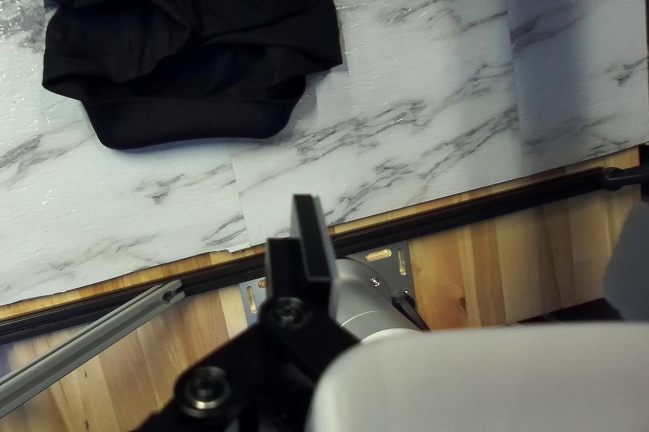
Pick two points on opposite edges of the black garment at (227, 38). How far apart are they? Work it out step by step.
Physical size ≈ 26.2 cm
Opposite edges: (47, 38), (338, 38)
Size in pixels = 338 - 47 = 291 px
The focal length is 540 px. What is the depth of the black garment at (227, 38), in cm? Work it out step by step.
Distance from the camera = focal length * physical size / size in pixels = 540 * 26.2 / 291 = 48.6 cm
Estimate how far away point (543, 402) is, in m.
0.067
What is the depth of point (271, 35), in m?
0.486
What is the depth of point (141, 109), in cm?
48.7
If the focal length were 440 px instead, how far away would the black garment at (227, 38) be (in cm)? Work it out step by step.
Distance from the camera = focal length * physical size / size in pixels = 440 * 26.2 / 291 = 39.6 cm
